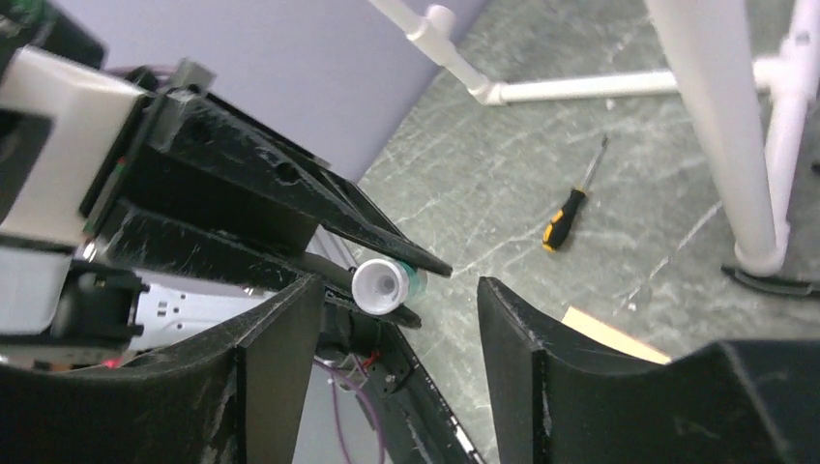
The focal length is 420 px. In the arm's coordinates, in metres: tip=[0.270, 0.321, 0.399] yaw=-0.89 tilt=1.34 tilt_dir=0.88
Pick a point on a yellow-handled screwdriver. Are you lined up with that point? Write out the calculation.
Yellow-handled screwdriver: pixel (559, 226)
Going straight down, the gripper lands at: (660, 361)
Offset right in the image ≈ -0.074 m
Offset up in the image ≈ 0.160 m
Image right, in the arm's axes = (cos(yaw), sin(yaw)) = (cos(-0.89), sin(-0.89)) = (0.629, -0.777)
Image up, in the arm's axes = (-sin(yaw), cos(yaw)) = (0.777, 0.629)
Move = offset right × image right + offset up × image up = -0.074 × (0.629, -0.777) + 0.160 × (0.777, 0.629) = (0.078, 0.158) m
New position = tip + move = (0.270, 0.321) + (0.078, 0.158) = (0.348, 0.479) m
Length of the move = √(0.078² + 0.158²) = 0.176 m
Lined up (within 0.02 m)? 0.176 ≥ 0.02, so no
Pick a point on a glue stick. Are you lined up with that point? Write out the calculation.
Glue stick: pixel (388, 284)
Going straight down, the gripper lands at: (660, 361)
Offset right in the image ≈ -0.014 m
Offset up in the image ≈ 0.004 m
Image right, in the arm's axes = (cos(yaw), sin(yaw)) = (cos(-0.89), sin(-0.89)) = (0.629, -0.777)
Image up, in the arm's axes = (-sin(yaw), cos(yaw)) = (0.777, 0.629)
Move = offset right × image right + offset up × image up = -0.014 × (0.629, -0.777) + 0.004 × (0.777, 0.629) = (-0.006, 0.013) m
New position = tip + move = (0.270, 0.321) + (-0.006, 0.013) = (0.264, 0.334) m
Length of the move = √((-0.006)² + 0.013²) = 0.014 m
Lined up (within 0.02 m)? 0.014 < 0.02, so yes
